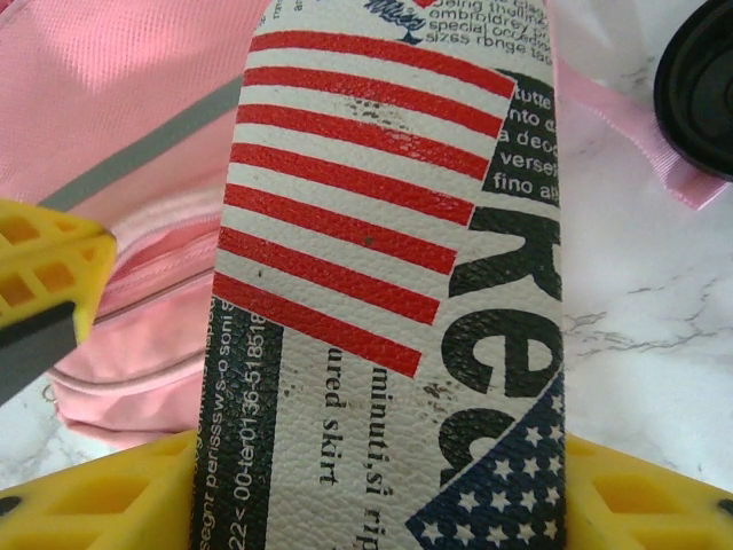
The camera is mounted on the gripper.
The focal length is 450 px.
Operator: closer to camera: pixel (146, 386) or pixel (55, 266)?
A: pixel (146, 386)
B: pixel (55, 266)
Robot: B: pixel (55, 266)
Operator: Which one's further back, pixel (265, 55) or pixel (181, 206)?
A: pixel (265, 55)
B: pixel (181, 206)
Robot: B: pixel (181, 206)
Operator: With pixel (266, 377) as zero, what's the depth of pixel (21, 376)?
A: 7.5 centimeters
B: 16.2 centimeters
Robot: A: 7.5 centimeters
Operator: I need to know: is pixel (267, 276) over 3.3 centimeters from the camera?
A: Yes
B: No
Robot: A: Yes
